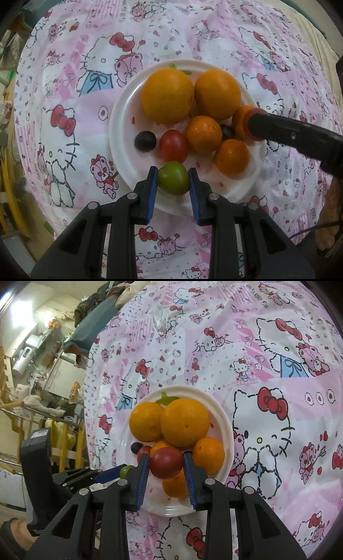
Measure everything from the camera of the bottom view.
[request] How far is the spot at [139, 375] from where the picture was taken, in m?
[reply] Looks like 0.282 m.
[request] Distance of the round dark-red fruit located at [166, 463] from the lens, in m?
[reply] Maybe 0.113 m.
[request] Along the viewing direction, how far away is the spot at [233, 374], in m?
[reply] Somewhere near 0.160 m.
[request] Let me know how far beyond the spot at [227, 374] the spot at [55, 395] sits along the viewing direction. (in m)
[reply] The gap is 1.463 m.
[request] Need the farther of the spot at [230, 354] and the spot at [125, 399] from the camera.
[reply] The spot at [125, 399] is further away.
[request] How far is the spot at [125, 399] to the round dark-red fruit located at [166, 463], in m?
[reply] Looks like 0.214 m.
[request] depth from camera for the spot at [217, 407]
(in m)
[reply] The spot at [217, 407] sits about 0.158 m away.
